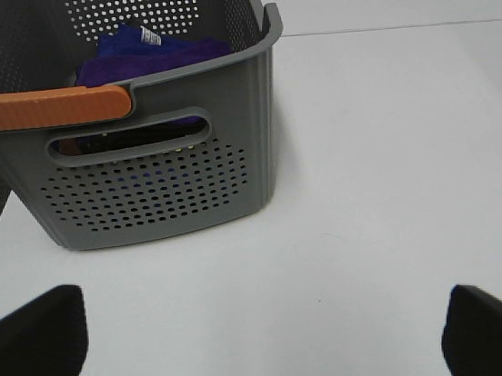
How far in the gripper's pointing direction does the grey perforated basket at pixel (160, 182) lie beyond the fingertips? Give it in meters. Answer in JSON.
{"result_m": 0.262}
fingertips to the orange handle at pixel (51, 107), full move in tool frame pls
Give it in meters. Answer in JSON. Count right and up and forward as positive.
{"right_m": -0.137, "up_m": 0.023, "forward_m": 0.195}
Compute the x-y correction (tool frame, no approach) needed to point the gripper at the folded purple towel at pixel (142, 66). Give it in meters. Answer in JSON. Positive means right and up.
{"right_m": -0.134, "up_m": 0.031}
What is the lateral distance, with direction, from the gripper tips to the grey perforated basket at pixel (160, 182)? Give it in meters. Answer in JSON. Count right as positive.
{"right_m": -0.087}
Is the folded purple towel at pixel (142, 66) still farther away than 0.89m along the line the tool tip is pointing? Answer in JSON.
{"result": false}
